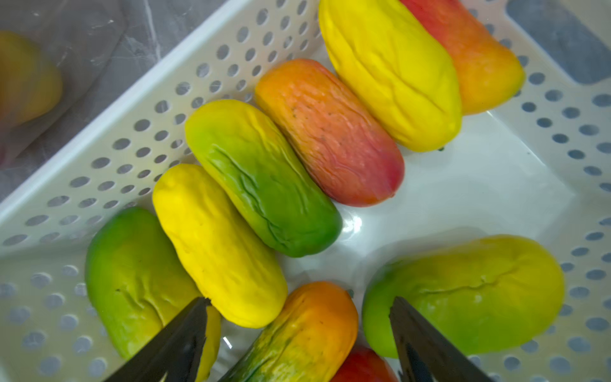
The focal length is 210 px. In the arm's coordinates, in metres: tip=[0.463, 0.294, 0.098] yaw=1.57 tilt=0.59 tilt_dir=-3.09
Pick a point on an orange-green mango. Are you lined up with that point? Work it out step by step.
Orange-green mango: at (307, 327)
Where the gripper would land: (303, 267)
Error right in the image ≈ 0.003 m
Error up in the image ≈ -0.023 m
Image right, in the arm's axes = (cos(yaw), sin(yaw)) = (cos(1.57), sin(1.57)) = (0.001, 1.000)
Image up, in the arm's axes = (-sin(yaw), cos(yaw)) = (-1.000, 0.001)
Move = error right · image right + error up · image up = 0.003 · (0.001, 1.000) + (-0.023) · (-1.000, 0.001) = (0.023, 0.003) m
Target = tip + move = (0.463, 0.294) + (0.023, 0.003) = (0.486, 0.297) m
Distance to move = √(0.023² + 0.003²) = 0.023 m
Lined up (within 0.02 m)? 0.023 ≥ 0.02, so no
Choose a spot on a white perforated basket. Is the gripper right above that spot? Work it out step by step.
White perforated basket: at (99, 172)
Where the gripper would land: (303, 267)
Error right in the image ≈ -0.117 m
Error up in the image ≈ 0.060 m
Image right, in the arm's axes = (cos(yaw), sin(yaw)) = (cos(1.57), sin(1.57)) = (0.001, 1.000)
Image up, in the arm's axes = (-sin(yaw), cos(yaw)) = (-1.000, 0.001)
Move = error right · image right + error up · image up = -0.117 · (0.001, 1.000) + 0.060 · (-1.000, 0.001) = (-0.060, -0.117) m
Target = tip + move = (0.463, 0.294) + (-0.060, -0.117) = (0.403, 0.177) m
Distance to move = √((-0.060)² + (-0.117)²) = 0.131 m
Lined up (within 0.02 m)? 0.131 ≥ 0.02, so no
